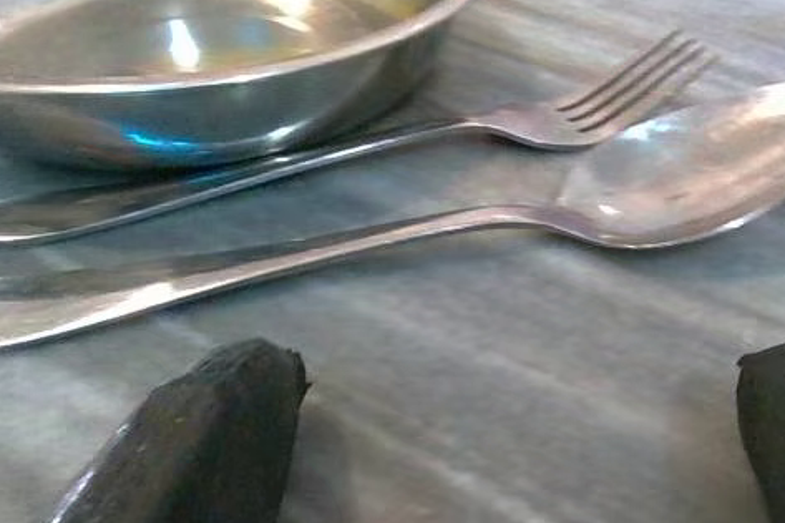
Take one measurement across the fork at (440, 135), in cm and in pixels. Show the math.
Real size: about 16.6 cm
Edge pixels: (8, 243), (702, 71)
Size in the image = sqrt((702 - 8)^2 + (243 - 71)^2) = 715 px
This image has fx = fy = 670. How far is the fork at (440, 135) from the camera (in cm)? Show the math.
Depth = focal length * real size / size in the image = 670 * 16.6 / 715 = 15.6 cm
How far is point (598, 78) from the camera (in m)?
0.173
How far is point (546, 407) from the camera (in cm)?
10.4
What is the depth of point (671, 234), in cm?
12.5
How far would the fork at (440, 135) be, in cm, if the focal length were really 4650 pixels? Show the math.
Depth = focal length * real size / size in the image = 4650 * 16.6 / 715 = 108.0 cm
